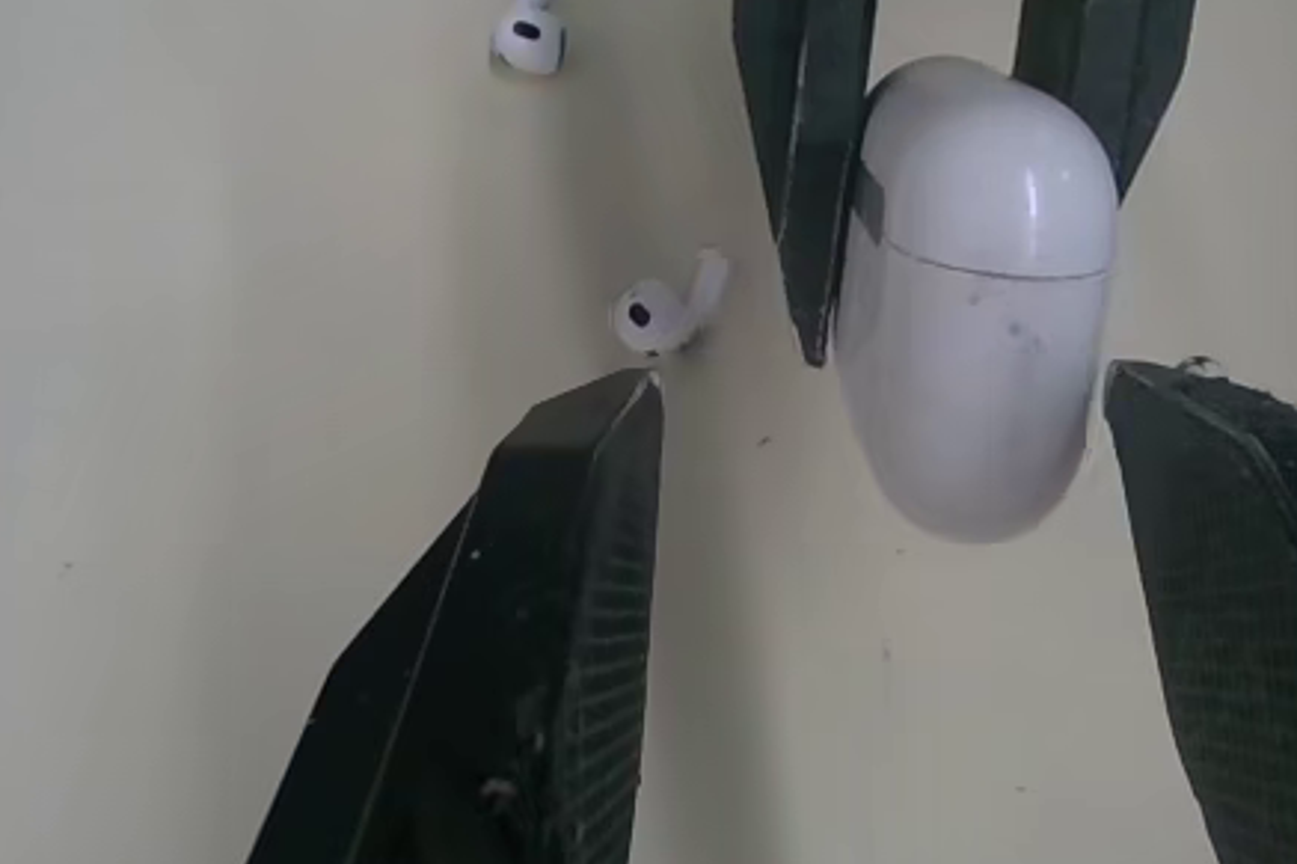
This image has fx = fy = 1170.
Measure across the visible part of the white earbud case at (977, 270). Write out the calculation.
Physical span ≈ 4.2 cm
Edges: (945, 534), (1002, 75)
Span in pixels = √((1002 - 945)² + (534 - 75)²) = 463 px
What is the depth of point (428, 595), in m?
0.07
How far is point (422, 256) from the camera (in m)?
0.23
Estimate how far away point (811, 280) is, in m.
0.12
